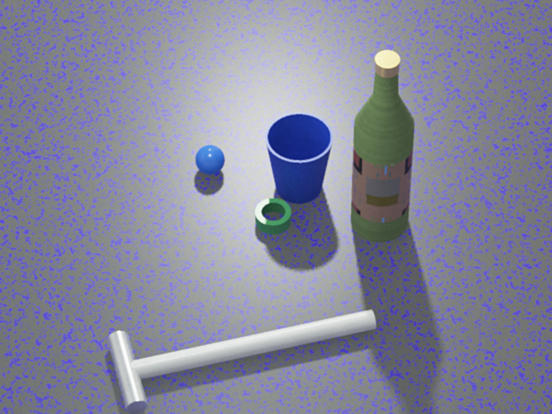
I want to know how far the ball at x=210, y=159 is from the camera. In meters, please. 2.89 m.
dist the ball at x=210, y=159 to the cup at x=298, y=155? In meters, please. 0.12 m.
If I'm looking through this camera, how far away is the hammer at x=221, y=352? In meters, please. 2.70 m.
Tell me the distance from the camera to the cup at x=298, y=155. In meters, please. 2.91 m.
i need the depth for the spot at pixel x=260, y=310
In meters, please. 2.77 m.
